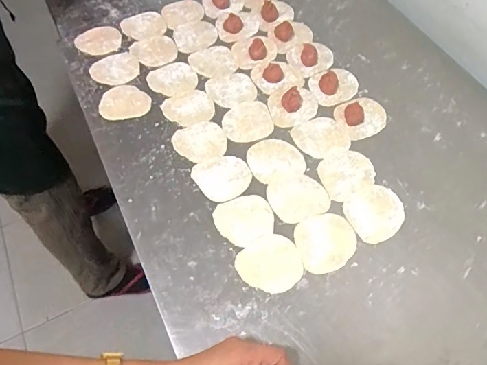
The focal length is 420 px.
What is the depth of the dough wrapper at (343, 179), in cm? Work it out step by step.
Endpoints: (323, 186), (368, 158)
Real size ~ 7.7 cm
Apparent size = sqrt((368 - 323)**2 + (186 - 158)**2) = 53 px
Depth = focal length * real size / apparent size = 420 * 7.7 / 53 = 61.0 cm
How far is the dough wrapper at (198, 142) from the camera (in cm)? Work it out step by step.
Endpoints: (173, 148), (225, 133)
Real size ~ 8.1 cm
Apparent size = sqrt((225 - 173)**2 + (148 - 133)**2) = 54 px
Depth = focal length * real size / apparent size = 420 * 8.1 / 54 = 63.0 cm
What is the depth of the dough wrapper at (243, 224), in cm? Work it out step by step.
Endpoints: (218, 231), (270, 206)
Real size ~ 7.7 cm
Apparent size = sqrt((270 - 218)**2 + (231 - 206)**2) = 58 px
Depth = focal length * real size / apparent size = 420 * 7.7 / 58 = 55.8 cm
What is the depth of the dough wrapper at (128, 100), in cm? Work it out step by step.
Endpoints: (98, 108), (151, 99)
Real size ~ 8.7 cm
Apparent size = sqrt((151 - 98)**2 + (108 - 99)**2) = 54 px
Depth = focal length * real size / apparent size = 420 * 8.7 / 54 = 67.7 cm
